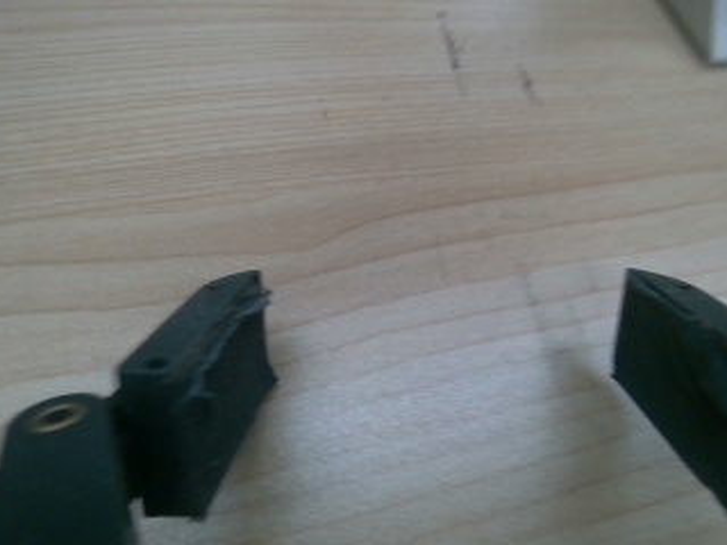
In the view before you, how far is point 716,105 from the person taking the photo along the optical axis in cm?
15.0

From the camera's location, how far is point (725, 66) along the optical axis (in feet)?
0.522

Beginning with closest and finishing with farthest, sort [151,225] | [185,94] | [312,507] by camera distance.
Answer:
[312,507] < [151,225] < [185,94]

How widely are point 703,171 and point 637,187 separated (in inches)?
0.91

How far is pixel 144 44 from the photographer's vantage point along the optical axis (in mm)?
154

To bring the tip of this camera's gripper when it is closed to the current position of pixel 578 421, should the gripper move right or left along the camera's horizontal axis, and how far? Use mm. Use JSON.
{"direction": "right", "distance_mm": 30}

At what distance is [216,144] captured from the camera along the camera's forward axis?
0.136m

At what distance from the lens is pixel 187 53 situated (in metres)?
0.153

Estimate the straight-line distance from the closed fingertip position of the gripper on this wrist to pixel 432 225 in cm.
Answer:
2.3

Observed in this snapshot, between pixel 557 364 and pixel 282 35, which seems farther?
pixel 282 35

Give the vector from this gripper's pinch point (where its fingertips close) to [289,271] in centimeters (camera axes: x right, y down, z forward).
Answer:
(-3.3, -0.8, 0.5)

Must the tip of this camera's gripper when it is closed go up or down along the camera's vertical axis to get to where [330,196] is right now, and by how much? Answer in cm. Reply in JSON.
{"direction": "up", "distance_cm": 2.7}

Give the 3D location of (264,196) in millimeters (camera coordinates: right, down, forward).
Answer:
(-25, -20, 128)

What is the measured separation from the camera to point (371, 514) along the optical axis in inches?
3.72

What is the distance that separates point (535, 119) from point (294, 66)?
75 millimetres

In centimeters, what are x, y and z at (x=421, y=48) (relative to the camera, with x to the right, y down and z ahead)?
(1.9, -7.2, 15.8)

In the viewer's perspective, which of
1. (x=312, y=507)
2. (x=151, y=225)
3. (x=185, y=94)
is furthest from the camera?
(x=185, y=94)

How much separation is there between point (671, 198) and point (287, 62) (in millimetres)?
119

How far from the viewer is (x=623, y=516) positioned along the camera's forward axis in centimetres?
9.4

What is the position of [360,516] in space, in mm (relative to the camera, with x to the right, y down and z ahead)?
(-1, 47, 94)

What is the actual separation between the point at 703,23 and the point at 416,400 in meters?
0.168

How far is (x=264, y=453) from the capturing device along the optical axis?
0.326 ft

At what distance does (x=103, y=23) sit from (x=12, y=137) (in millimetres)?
49

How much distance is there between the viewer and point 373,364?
10.8cm

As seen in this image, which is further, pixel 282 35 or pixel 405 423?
pixel 282 35

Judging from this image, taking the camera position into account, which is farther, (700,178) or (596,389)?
(700,178)

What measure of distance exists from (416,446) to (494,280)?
0.043 meters
